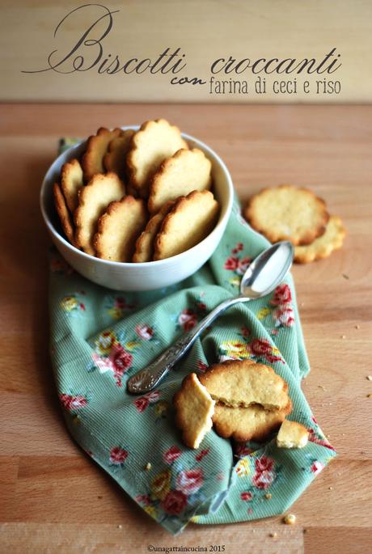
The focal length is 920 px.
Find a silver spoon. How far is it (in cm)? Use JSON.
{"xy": [250, 289], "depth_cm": 64.0}
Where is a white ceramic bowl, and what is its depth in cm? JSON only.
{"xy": [144, 269], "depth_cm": 59.9}
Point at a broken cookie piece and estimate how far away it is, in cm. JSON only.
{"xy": [193, 411], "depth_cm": 55.5}
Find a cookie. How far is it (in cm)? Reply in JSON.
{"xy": [246, 385], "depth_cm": 56.8}
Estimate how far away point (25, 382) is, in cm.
60.3
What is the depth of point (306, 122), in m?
0.779
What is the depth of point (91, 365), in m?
0.597
